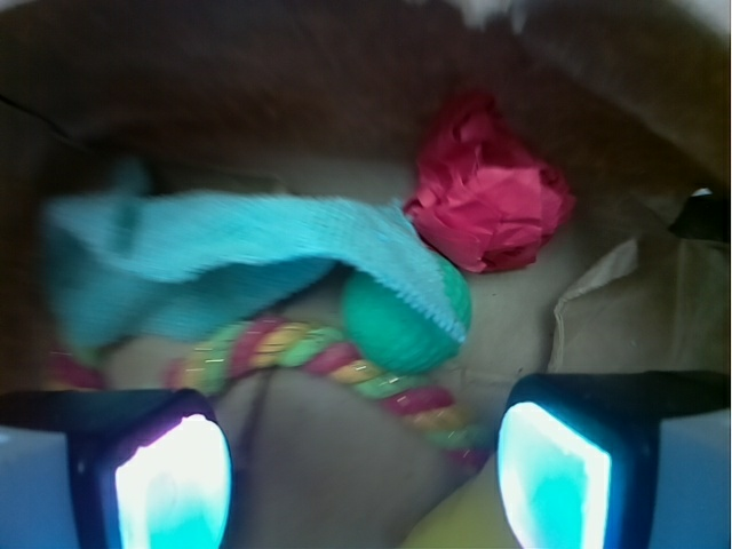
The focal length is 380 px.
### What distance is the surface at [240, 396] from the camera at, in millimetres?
132

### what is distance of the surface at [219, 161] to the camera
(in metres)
0.148

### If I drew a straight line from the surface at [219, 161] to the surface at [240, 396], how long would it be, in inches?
3.5

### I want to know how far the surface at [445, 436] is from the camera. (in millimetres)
128

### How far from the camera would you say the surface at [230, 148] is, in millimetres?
146

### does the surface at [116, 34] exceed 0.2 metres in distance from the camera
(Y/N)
N.

